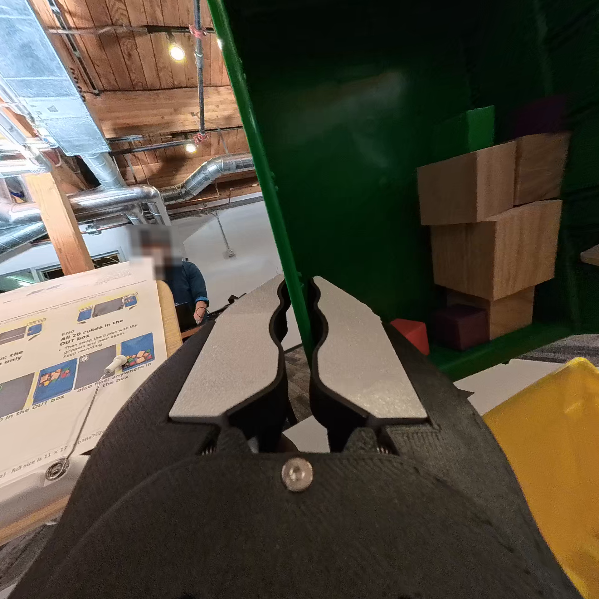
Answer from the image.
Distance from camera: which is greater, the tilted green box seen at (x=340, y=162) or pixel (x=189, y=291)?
pixel (x=189, y=291)
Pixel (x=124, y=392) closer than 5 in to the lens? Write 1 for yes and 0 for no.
0
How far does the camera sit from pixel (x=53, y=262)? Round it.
around 318 cm
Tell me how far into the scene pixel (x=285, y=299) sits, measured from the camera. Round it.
around 12 cm
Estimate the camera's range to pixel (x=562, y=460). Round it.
around 17 cm
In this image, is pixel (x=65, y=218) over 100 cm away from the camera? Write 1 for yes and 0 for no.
1
